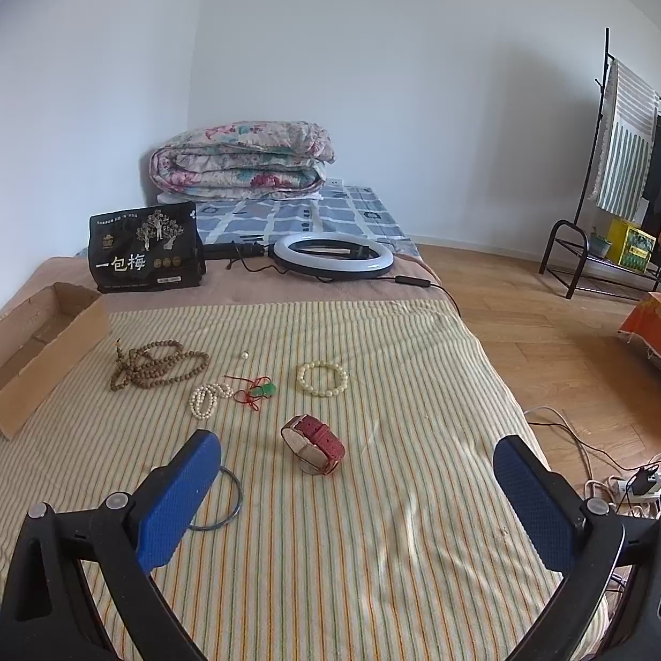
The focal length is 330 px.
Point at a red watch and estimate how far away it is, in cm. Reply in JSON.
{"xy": [311, 439], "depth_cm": 26.0}
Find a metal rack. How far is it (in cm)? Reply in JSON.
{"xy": [585, 253], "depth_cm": 139.7}
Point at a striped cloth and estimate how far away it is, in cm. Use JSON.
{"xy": [406, 553], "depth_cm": 22.7}
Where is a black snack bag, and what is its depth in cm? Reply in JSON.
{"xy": [150, 248], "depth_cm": 50.5}
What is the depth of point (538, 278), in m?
1.712
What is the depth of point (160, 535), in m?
0.061
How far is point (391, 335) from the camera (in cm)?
47.8
